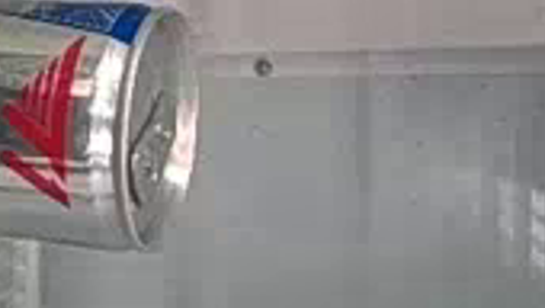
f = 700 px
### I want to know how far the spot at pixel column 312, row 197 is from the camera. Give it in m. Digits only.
0.373

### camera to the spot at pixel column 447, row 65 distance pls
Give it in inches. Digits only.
14.0

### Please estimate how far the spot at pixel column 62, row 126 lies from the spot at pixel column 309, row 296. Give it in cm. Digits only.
27.0

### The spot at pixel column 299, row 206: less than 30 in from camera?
Yes.

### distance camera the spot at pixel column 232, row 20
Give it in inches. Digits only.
14.2

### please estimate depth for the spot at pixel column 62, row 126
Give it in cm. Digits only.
12.3

